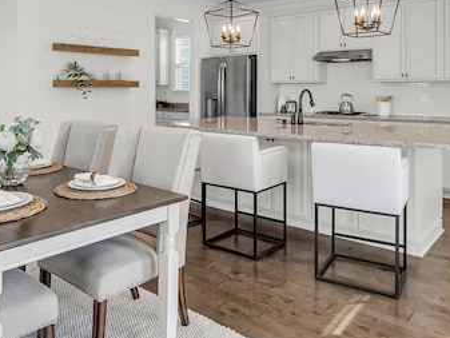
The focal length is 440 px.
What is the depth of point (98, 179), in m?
2.04
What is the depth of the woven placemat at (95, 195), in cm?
192.9
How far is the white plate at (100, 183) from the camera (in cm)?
199.1
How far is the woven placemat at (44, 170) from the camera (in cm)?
255.7
